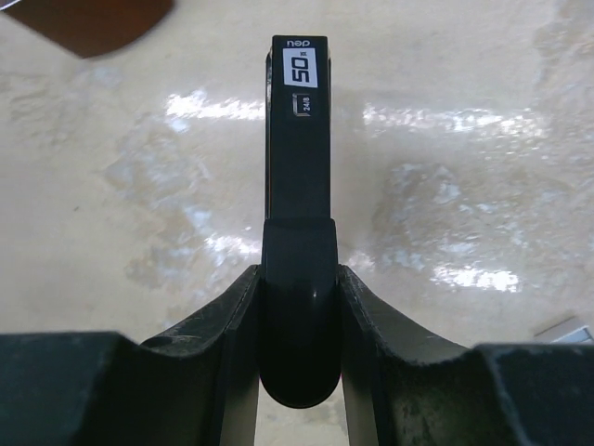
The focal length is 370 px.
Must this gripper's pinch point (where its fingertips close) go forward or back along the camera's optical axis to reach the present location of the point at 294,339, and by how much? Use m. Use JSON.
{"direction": "back", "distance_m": 0.028}

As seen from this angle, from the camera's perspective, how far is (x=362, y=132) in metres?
0.250

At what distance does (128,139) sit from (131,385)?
0.291 metres

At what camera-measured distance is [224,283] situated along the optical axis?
0.296 m

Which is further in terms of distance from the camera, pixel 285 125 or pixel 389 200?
pixel 389 200

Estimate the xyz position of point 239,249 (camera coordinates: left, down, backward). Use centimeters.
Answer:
(5.1, 1.6, -28.7)

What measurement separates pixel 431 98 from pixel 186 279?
231 millimetres

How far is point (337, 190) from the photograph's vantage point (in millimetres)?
261

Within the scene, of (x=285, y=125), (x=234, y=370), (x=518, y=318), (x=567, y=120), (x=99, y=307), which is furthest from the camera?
(x=99, y=307)

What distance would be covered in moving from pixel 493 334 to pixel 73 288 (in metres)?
0.355

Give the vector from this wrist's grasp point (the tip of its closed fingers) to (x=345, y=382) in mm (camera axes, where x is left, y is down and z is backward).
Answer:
(-16, 35, 24)

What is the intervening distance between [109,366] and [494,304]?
26.5 cm

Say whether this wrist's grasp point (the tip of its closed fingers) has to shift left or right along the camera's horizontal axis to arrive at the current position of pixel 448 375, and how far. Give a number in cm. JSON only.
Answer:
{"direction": "right", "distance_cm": 1.9}

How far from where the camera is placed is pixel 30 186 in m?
0.323

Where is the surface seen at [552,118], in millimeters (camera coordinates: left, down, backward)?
(-153, -68, -222)

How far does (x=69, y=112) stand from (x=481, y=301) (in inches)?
13.93

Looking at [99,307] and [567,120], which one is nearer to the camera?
[567,120]

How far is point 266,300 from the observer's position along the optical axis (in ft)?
0.403

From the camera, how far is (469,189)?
0.791 feet

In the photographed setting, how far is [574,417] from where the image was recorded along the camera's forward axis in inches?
1.17

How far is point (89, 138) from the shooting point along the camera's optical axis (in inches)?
11.80

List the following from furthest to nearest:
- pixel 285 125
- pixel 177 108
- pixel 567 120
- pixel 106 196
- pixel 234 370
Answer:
pixel 106 196, pixel 177 108, pixel 567 120, pixel 285 125, pixel 234 370

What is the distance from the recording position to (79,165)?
307 mm

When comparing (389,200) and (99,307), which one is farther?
(99,307)

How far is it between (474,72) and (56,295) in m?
0.394

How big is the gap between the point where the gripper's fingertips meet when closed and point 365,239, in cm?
12.3

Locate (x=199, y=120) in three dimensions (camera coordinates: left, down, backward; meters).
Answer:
(0.080, -0.082, -0.275)
